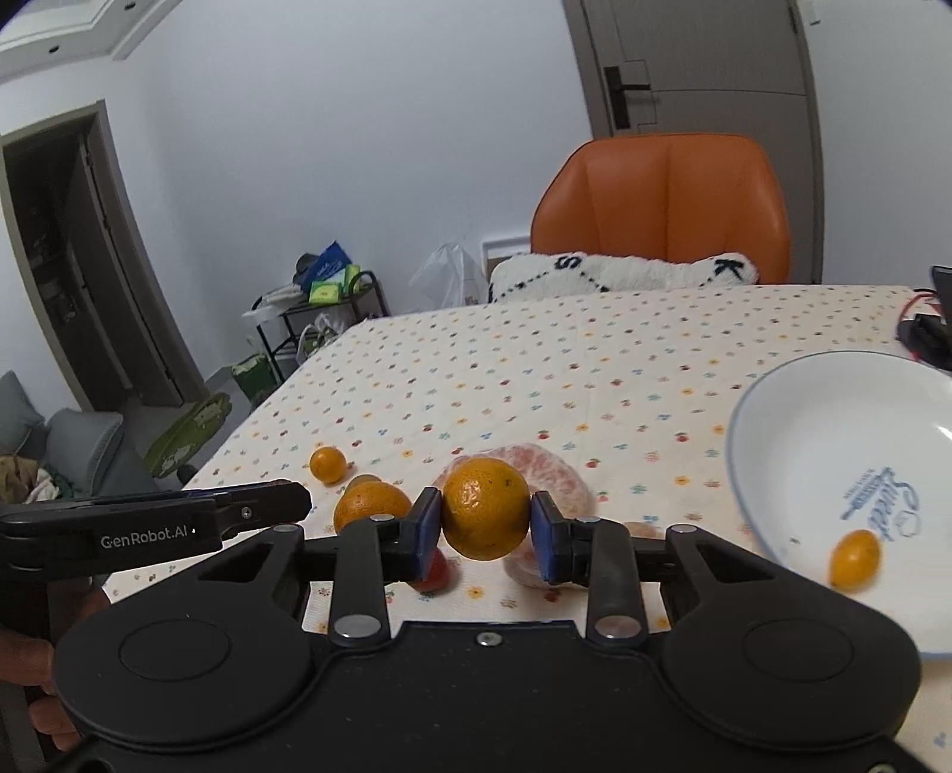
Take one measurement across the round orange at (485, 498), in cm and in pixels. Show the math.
True span ≈ 3.3 cm
Edge pixels: (484, 560), (487, 458)
Span in pixels = √((487 − 484)² + (560 − 458)²) = 102 px
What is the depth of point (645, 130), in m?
1.320
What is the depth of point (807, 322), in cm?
33.0
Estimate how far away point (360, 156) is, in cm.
161.6
